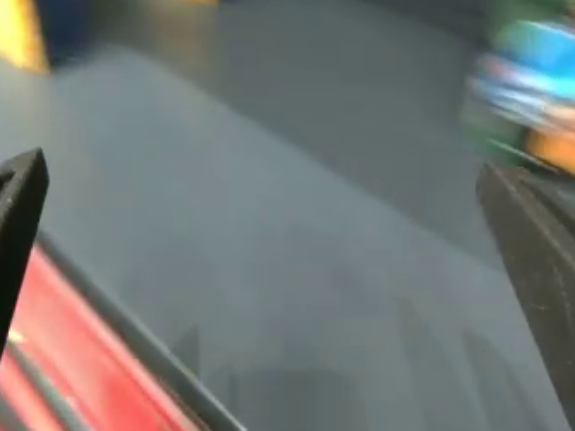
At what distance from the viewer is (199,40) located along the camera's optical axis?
36.6cm

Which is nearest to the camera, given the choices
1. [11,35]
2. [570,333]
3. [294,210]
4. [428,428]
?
[570,333]

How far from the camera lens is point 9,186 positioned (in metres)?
0.101

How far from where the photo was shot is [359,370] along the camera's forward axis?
0.216 metres

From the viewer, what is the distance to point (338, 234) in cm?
25.9

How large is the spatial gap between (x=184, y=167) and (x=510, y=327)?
163 millimetres

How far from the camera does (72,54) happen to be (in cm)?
34.6

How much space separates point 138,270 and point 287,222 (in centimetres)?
7.1

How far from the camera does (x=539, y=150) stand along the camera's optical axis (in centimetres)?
29.8

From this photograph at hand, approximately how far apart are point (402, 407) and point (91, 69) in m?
0.261

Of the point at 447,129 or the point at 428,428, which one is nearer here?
the point at 428,428

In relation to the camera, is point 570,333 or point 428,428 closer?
point 570,333

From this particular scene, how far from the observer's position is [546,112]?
285 mm

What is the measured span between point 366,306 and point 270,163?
92mm

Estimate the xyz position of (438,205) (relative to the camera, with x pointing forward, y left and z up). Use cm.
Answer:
(27.7, -7.1, 0.5)

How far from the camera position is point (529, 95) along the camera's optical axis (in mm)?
284

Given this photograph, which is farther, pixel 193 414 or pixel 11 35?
pixel 11 35

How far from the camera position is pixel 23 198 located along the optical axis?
0.104m

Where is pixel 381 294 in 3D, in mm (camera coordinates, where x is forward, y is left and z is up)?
(239, -38, -32)

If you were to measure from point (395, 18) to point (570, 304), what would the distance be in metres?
0.336

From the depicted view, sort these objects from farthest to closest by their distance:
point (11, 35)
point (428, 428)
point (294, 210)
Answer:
point (11, 35) > point (294, 210) > point (428, 428)

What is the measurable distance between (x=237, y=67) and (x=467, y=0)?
0.553ft

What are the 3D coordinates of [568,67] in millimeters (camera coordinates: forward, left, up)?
(269, -128, 68)
